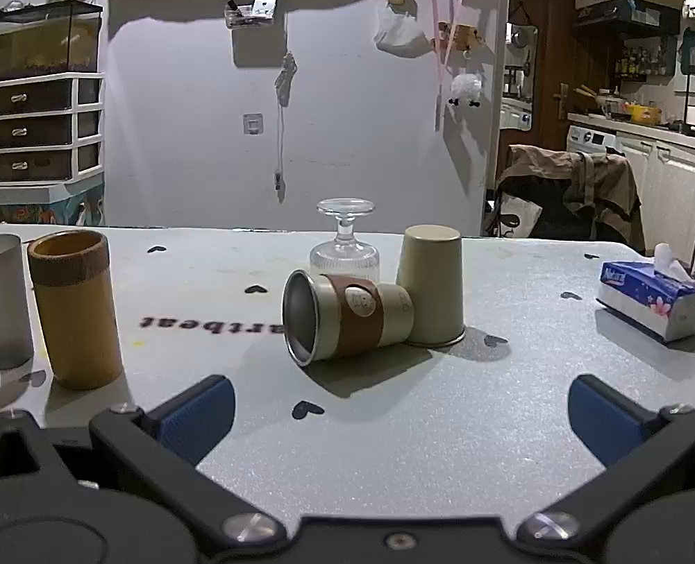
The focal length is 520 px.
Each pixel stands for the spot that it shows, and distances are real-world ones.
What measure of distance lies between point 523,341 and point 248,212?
41.90 inches

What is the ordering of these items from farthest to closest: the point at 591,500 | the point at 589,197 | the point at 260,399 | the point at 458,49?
the point at 589,197
the point at 458,49
the point at 260,399
the point at 591,500

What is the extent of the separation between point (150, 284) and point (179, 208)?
87.1cm

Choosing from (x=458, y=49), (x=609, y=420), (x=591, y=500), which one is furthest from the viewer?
(x=458, y=49)

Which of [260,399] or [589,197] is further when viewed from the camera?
[589,197]

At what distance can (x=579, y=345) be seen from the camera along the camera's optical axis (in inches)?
18.90

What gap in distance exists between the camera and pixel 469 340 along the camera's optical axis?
0.496 metres

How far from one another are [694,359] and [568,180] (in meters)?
0.980

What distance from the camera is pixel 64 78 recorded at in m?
1.094

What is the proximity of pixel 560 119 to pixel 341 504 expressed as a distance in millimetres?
3396

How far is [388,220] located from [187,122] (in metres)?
0.624

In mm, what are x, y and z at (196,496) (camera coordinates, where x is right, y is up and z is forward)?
(-21, -30, 66)

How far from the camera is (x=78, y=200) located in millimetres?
1243

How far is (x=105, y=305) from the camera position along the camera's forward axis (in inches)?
15.36

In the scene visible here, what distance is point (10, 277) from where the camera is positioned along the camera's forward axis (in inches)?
15.24

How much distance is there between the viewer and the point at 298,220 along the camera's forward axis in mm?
1426

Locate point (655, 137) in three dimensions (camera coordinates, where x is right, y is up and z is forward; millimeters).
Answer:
(1428, 668, 2042)

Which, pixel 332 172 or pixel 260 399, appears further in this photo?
pixel 332 172

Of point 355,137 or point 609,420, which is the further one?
point 355,137

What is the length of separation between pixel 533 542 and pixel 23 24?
1.553 m

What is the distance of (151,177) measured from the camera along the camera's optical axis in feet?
4.572

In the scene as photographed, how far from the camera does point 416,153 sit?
4.420 ft

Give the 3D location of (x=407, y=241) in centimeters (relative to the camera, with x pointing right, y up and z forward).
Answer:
(5.6, 3.8, 47.8)
